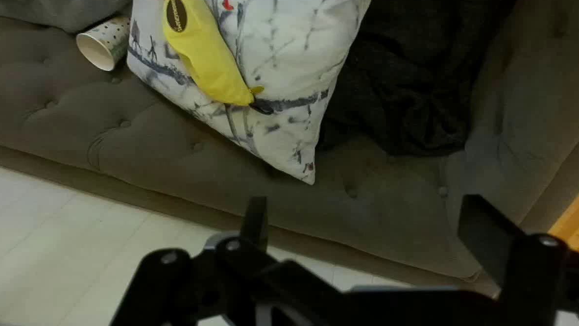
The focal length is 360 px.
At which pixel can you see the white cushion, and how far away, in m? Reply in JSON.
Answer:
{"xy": [296, 49], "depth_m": 0.520}

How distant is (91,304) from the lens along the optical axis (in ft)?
2.021

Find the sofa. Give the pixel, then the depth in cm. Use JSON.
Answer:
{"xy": [144, 132], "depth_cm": 71.4}

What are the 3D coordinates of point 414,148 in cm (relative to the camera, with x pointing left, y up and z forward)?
(-25.1, 2.9, 71.8)

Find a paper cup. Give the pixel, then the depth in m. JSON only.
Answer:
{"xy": [111, 38], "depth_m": 0.758}

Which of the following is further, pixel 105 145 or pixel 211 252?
pixel 105 145

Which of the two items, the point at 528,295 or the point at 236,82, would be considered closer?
the point at 528,295

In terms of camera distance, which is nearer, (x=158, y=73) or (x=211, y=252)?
(x=211, y=252)

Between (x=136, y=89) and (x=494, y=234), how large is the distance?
791mm

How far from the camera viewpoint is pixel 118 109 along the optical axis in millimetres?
750

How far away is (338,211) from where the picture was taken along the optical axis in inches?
26.65

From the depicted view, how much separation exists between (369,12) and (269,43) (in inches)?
8.48

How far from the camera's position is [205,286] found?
11.2cm

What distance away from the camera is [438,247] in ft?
2.165

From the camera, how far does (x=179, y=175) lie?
69.5cm

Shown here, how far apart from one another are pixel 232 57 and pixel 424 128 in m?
0.395

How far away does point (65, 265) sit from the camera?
65.3 centimetres

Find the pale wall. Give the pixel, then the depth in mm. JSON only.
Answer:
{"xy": [56, 230], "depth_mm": 699}

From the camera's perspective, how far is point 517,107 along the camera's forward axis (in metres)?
0.556

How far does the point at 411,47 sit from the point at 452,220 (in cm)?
32.2

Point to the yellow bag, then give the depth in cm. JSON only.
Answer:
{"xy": [207, 54], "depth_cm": 52.6}

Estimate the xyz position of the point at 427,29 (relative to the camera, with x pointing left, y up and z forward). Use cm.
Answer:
(-24.8, 24.0, 64.1)
